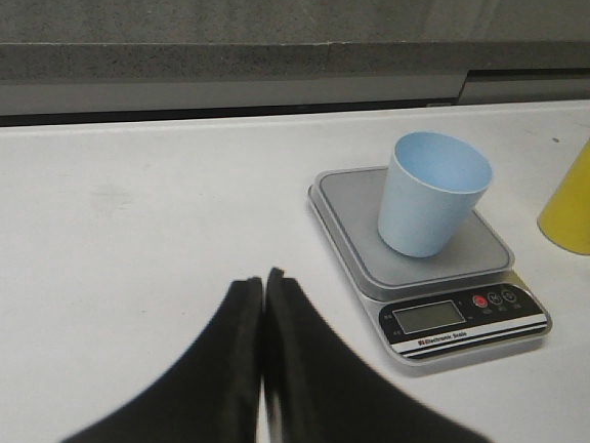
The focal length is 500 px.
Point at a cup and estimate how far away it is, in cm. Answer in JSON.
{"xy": [438, 176], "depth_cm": 42.1}
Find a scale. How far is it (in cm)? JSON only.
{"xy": [454, 303], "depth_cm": 40.4}
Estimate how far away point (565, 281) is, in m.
0.465
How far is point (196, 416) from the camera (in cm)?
6.4
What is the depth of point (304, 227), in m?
0.482
